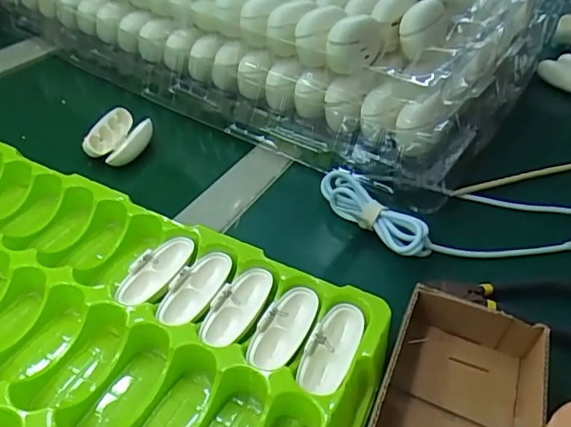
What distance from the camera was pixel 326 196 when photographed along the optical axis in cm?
41.7

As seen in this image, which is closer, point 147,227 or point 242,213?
point 147,227

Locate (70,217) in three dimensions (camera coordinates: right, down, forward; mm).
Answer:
(-163, 3, 382)

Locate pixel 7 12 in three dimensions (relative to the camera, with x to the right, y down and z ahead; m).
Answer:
(-0.337, -0.244, 0.607)

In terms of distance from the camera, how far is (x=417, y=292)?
31.6cm

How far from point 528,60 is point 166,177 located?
470 mm

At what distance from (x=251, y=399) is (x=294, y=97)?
0.876 ft

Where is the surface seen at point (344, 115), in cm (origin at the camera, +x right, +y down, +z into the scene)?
(4.9, -8.2, 41.7)

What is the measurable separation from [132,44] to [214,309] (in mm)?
343

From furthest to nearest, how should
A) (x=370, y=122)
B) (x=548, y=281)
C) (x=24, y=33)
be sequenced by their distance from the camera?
(x=24, y=33)
(x=370, y=122)
(x=548, y=281)

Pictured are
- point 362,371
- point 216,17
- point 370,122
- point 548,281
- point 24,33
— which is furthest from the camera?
point 24,33

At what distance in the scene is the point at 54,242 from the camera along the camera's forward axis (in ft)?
1.21

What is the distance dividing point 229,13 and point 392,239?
0.25 metres

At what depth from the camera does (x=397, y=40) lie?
17.78 inches

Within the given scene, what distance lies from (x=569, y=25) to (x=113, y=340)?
75.8 centimetres

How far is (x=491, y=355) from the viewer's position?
317 millimetres

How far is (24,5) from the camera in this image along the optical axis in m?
0.59

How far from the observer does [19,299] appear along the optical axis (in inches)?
12.80

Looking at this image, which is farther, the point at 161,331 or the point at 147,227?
the point at 147,227

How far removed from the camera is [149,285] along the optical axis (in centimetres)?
32.3

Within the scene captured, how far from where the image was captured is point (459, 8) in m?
0.55

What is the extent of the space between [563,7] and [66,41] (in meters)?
0.79

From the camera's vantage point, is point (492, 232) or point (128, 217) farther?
point (492, 232)
